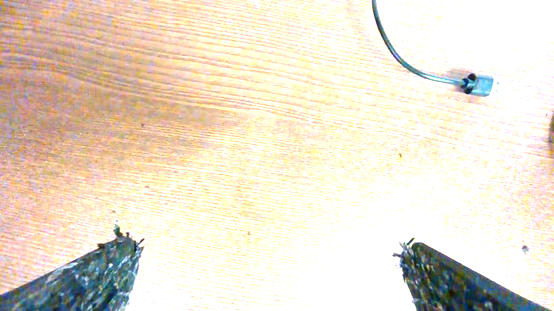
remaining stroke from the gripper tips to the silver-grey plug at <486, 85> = 5 inches
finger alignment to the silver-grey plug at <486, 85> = right 6 inches, up 1 inch
